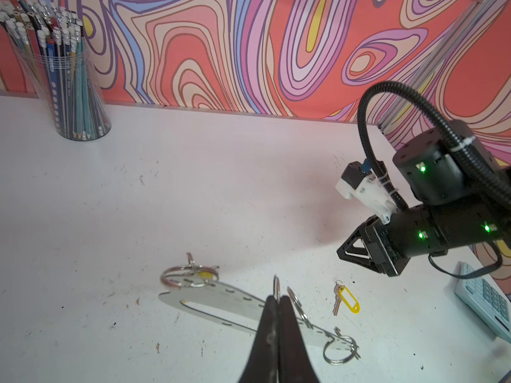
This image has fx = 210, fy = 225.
A hand reaching in from which edge of the photo is less likely to knock the silver key at pixel (x=337, y=288), left or right?
left
If this photo were printed on thin paper and viewed from the front, which side would the silver key at pixel (x=337, y=288) be on, right or left?
right
Scanning the gripper left-to-right across the camera view, does it line up with the yellow tag at pixel (x=354, y=309) after or before crossing where it is now?
after
